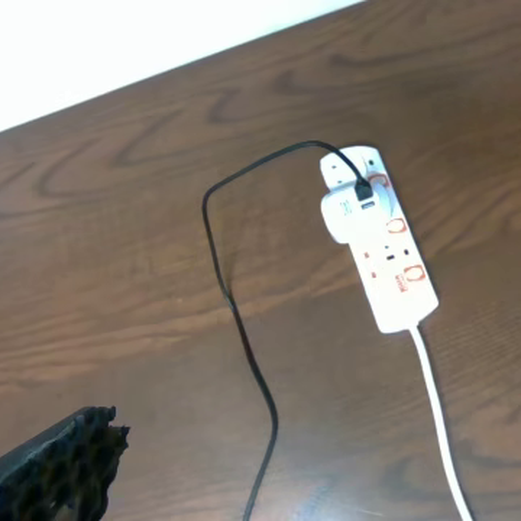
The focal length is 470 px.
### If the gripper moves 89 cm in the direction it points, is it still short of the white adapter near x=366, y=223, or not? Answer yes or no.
No.

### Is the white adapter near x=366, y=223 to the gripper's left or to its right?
right

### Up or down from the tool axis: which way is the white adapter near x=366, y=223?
Down.

